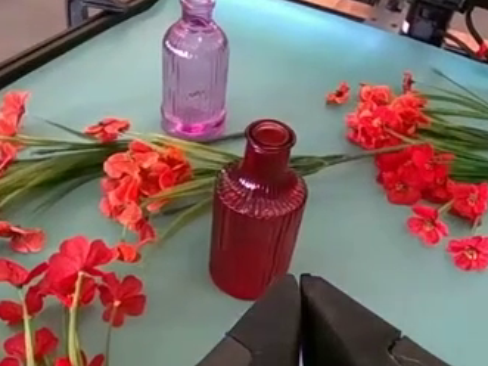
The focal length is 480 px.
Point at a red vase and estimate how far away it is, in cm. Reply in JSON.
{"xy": [258, 186], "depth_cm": 28.5}
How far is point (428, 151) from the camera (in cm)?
43.5
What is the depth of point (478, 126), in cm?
53.5
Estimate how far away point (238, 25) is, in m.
0.658
